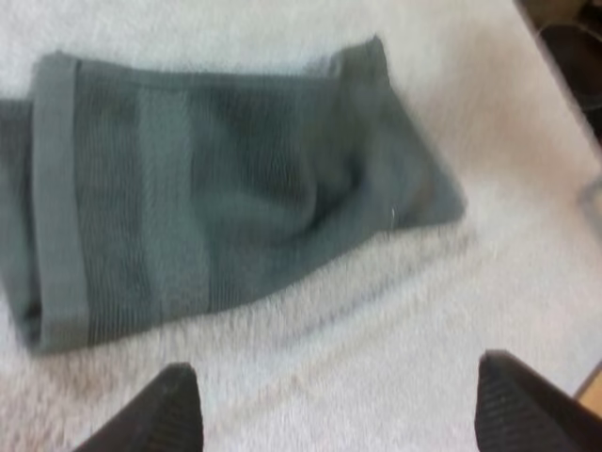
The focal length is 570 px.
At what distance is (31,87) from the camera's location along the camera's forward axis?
0.861ft

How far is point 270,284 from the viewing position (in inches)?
12.08

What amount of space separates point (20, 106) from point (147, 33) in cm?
8.4

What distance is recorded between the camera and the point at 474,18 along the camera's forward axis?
543 mm

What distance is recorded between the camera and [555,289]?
1.542 ft

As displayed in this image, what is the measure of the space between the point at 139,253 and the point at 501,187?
31.6cm

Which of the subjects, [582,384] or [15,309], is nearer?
[15,309]

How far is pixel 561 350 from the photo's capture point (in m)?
0.45

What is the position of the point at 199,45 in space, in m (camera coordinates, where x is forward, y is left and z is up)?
(0.329, 0.067, 0.108)

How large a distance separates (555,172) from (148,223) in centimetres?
40.3

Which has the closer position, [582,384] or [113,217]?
[113,217]

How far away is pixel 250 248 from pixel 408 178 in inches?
5.81

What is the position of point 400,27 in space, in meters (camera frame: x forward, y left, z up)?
(0.461, -0.066, 0.166)

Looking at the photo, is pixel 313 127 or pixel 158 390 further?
pixel 313 127

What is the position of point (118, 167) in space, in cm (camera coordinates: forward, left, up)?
(27.6, 9.5, 3.3)

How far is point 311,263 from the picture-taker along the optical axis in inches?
12.92

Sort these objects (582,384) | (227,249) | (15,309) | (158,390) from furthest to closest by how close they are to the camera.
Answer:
(582,384) → (227,249) → (15,309) → (158,390)

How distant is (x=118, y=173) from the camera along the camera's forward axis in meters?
0.28

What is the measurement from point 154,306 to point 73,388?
48 mm

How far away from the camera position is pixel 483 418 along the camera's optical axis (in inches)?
4.00

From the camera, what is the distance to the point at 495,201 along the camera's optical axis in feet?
1.51

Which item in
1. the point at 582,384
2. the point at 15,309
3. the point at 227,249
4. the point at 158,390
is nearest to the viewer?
the point at 158,390

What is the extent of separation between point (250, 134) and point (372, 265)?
10.9 centimetres
